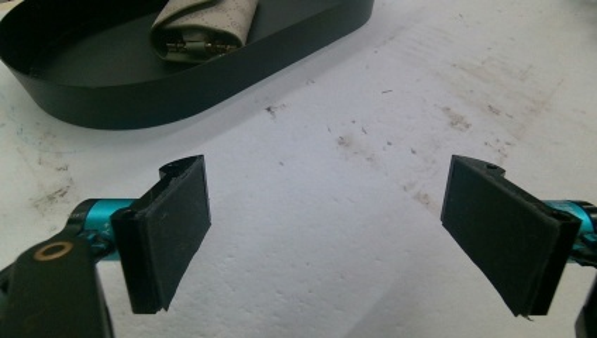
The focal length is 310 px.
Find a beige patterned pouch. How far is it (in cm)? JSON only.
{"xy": [200, 30], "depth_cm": 20.1}
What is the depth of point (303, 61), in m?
0.227
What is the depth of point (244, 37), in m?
0.212
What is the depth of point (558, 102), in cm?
21.4
